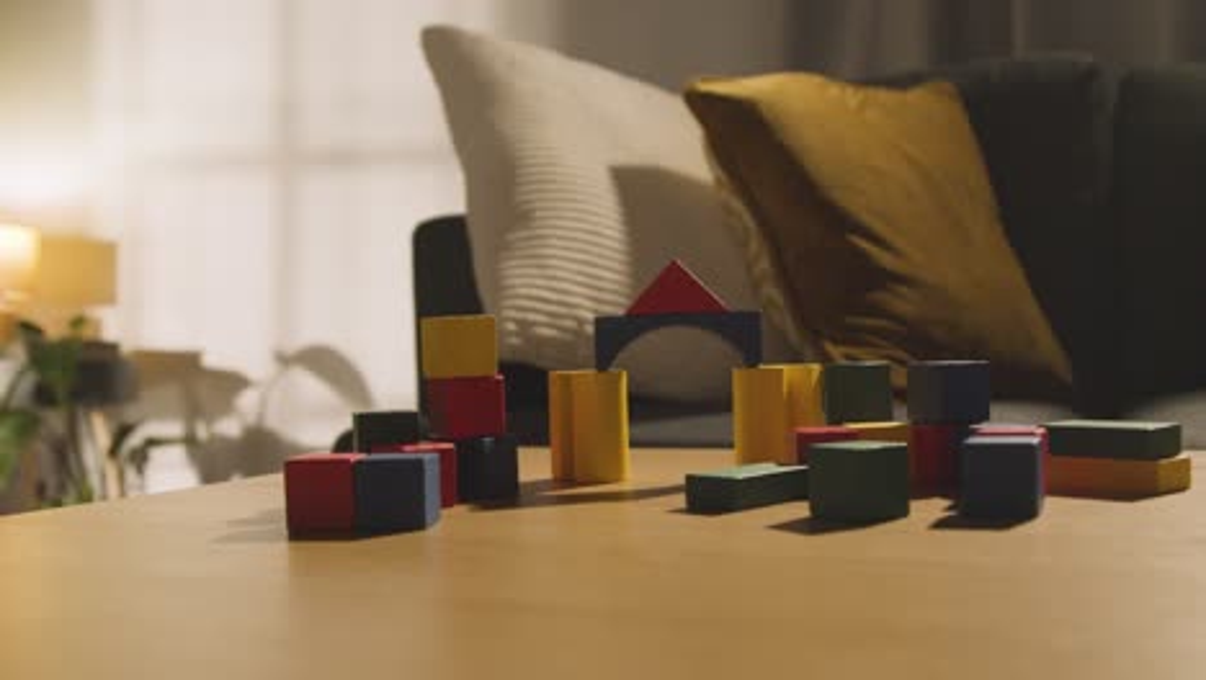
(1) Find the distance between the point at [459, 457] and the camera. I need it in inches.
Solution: It's 43.0 in away.
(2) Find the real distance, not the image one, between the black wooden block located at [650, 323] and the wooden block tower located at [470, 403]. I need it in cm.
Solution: Just about 10.8 cm.
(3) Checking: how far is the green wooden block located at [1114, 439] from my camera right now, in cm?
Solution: 105.7 cm, roughly.
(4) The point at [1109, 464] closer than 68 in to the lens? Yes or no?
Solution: yes
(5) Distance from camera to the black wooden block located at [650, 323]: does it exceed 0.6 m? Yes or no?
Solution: yes
